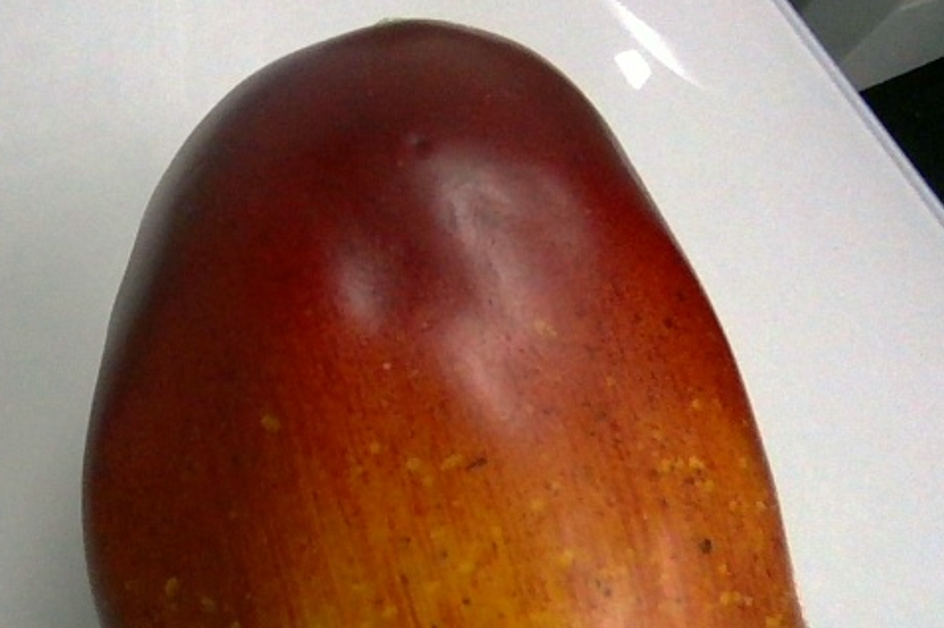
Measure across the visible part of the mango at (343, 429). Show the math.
True span: about 5.8 cm
Edges: (91, 429), (755, 429)
Apparent span = 755 - 91 = 664 px
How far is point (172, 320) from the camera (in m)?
0.067
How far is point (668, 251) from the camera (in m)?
0.071
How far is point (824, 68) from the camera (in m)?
0.196
